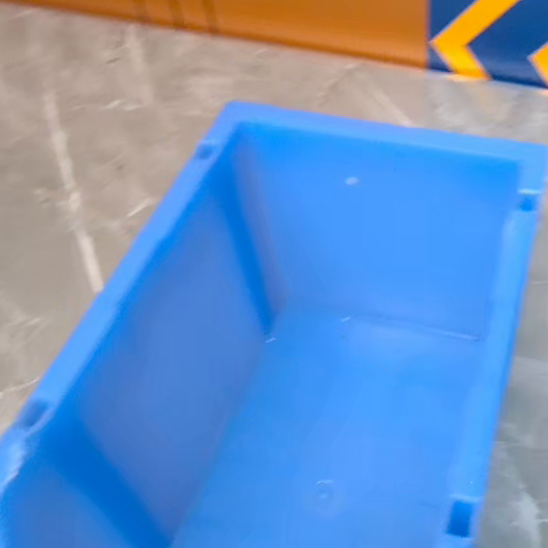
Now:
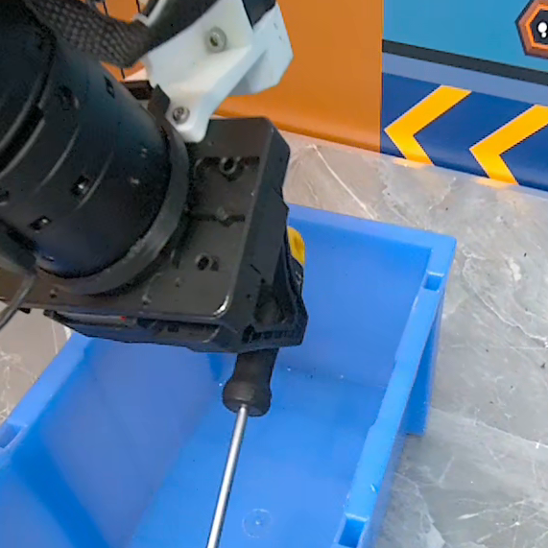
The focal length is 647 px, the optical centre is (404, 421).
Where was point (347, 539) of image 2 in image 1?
[457, 527]
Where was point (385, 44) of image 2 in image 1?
out of view
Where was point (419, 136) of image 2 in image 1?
[473, 46]
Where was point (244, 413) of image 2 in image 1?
moved
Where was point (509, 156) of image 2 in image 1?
out of view
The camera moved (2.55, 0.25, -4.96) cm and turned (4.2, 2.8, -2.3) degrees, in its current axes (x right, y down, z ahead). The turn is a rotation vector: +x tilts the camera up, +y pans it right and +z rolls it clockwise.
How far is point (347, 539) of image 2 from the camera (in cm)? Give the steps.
In image 1: (457, 527)
Lens distortion: small, but non-square pixels can throw off triangulation
Estimated depth ≈ 23.7 cm
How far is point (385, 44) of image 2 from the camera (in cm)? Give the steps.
In image 1: out of view, so can't triangulate
Estimated depth ≈ 55.0 cm
